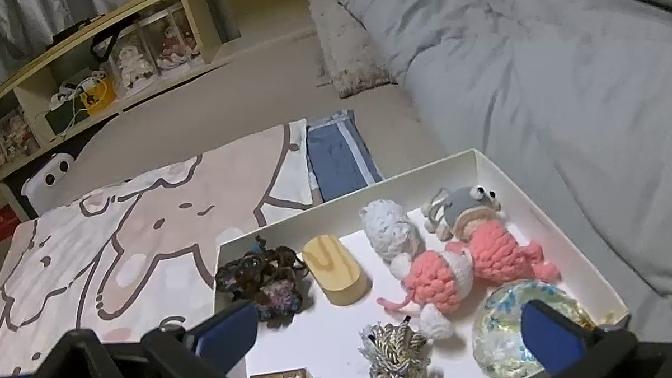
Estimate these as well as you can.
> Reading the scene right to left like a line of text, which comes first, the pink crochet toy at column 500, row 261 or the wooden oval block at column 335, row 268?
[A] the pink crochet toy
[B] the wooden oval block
[A] the pink crochet toy
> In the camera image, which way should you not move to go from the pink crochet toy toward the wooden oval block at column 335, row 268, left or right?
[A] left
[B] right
[B] right
